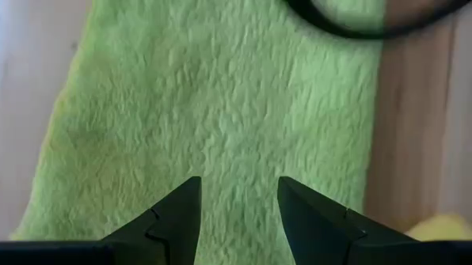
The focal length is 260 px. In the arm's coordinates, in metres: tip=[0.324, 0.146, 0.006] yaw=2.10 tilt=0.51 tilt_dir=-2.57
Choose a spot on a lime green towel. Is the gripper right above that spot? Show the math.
Lime green towel: at (215, 93)
Spot straight below the gripper: (242, 189)
Error right in the image: about -0.013 m
Error up in the image: about 0.048 m
Image right, in the arm's axes = (cos(yaw), sin(yaw)) = (cos(2.10), sin(2.10)) = (-0.505, 0.863)
Image up, in the arm's axes = (-sin(yaw), cos(yaw)) = (-0.863, -0.505)
Move = error right * image right + error up * image up = -0.013 * (-0.505, 0.863) + 0.048 * (-0.863, -0.505) = (-0.035, -0.035) m
Target = tip + move = (0.324, 0.146) + (-0.035, -0.035) = (0.289, 0.111) m
Length of the move = sqrt((-0.035)^2 + (-0.035)^2) = 0.049 m
Lined up (within 0.02 m)? 0.049 >= 0.02, so no
